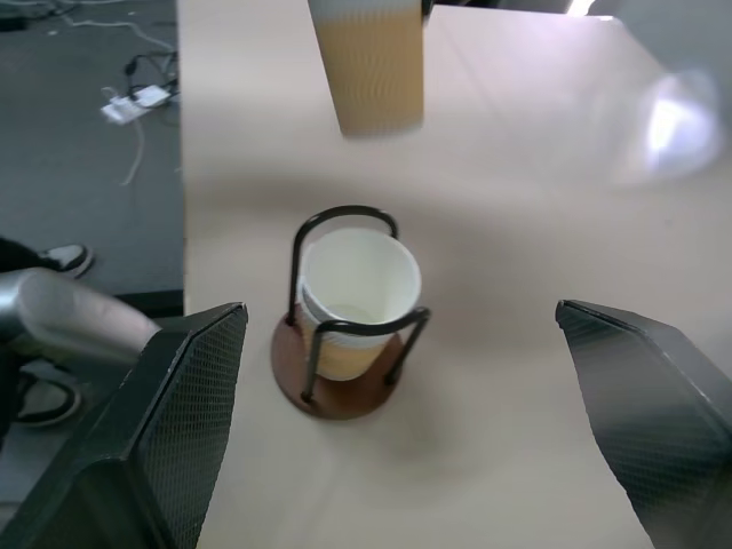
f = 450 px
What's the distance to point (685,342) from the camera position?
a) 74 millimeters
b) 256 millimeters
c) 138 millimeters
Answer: a
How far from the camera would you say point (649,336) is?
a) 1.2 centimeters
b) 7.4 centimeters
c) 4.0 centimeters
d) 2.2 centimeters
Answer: b
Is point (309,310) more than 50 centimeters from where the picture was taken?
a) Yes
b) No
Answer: b
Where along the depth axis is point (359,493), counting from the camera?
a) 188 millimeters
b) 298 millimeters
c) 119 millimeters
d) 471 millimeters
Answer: b
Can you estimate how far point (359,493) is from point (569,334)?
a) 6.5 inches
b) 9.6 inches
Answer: b
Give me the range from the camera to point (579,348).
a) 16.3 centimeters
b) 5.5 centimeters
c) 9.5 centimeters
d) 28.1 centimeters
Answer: c
